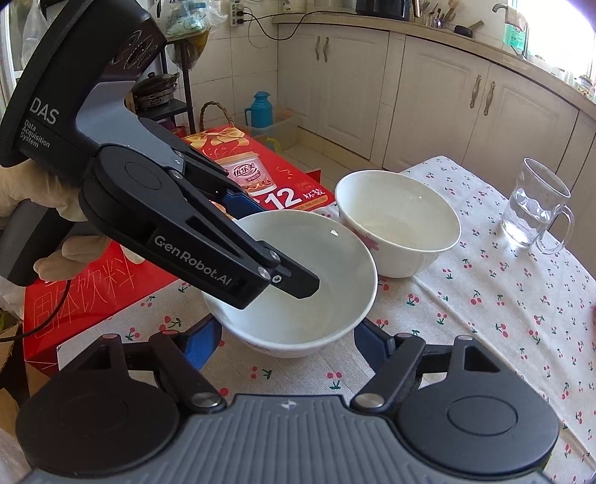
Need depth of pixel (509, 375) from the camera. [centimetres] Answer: Measured from the camera, pixel (509, 375) is 5.3 centimetres away.
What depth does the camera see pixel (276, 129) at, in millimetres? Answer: Measured from the camera, pixel (276, 129) is 1434 millimetres away.
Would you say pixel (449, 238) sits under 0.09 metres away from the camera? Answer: no
